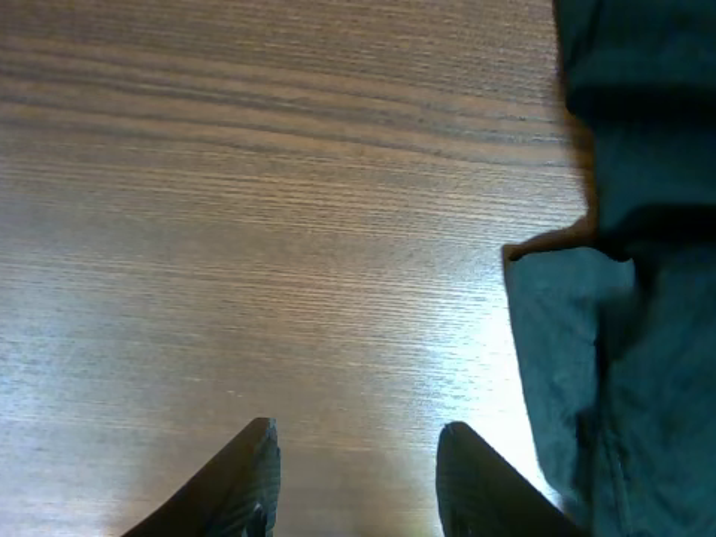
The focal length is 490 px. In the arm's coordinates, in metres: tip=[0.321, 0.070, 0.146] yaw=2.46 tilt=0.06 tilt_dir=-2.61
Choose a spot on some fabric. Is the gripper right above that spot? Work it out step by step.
Fabric: pixel (677, 342)
Where the gripper would land: (351, 222)
Error right in the picture ≈ 0.155 m
Error up in the picture ≈ -0.050 m
Picture right, in the arm's axes = (cos(yaw), sin(yaw)) = (cos(2.46), sin(2.46)) = (-0.777, 0.630)
Picture up, in the arm's axes = (-sin(yaw), cos(yaw)) = (-0.630, -0.777)
Move = error right × picture right + error up × picture up = 0.155 × (-0.777, 0.630) + (-0.050) × (-0.630, -0.777) = (-0.089, 0.137) m
New position = tip + move = (0.321, 0.070) + (-0.089, 0.137) = (0.232, 0.207) m
Distance to move = √((-0.089)² + 0.137²) = 0.163 m
Lined up (within 0.02 m)? 0.163 ≥ 0.02, so no
